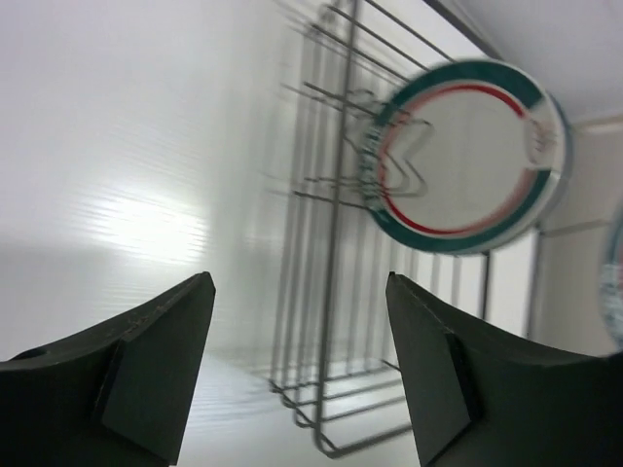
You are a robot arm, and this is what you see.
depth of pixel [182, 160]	320 mm
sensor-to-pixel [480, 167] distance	373 mm
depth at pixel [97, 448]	72 mm
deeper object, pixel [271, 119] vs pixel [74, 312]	Pixel [271, 119]
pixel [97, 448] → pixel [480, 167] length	378 mm
